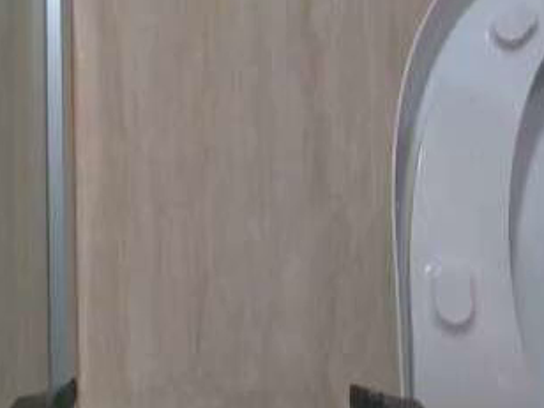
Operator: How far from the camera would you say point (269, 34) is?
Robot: Its depth is about 0.751 m.
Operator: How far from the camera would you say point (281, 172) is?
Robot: Its depth is about 0.732 m.
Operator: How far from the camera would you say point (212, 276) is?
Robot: Its depth is about 0.725 m.
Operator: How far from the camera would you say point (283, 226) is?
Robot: Its depth is about 0.727 m.
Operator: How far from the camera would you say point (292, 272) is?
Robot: Its depth is about 0.731 m.
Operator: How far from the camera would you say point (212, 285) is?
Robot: Its depth is about 0.725 m.
